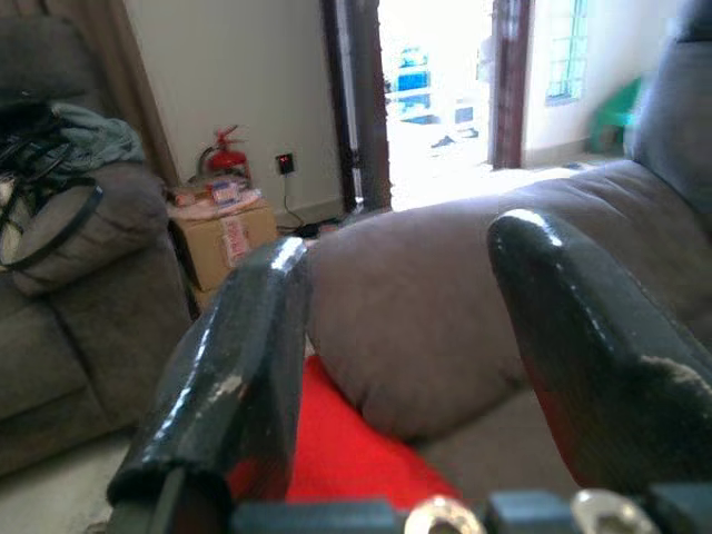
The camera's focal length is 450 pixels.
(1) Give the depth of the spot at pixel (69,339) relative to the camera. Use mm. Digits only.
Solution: 877
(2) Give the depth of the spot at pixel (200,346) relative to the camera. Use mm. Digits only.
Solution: 61
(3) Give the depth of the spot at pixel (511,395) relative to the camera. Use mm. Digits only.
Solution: 479
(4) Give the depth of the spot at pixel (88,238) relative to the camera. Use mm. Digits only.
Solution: 812
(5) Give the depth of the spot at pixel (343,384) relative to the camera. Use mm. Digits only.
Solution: 466
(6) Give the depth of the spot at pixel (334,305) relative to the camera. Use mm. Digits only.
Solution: 485
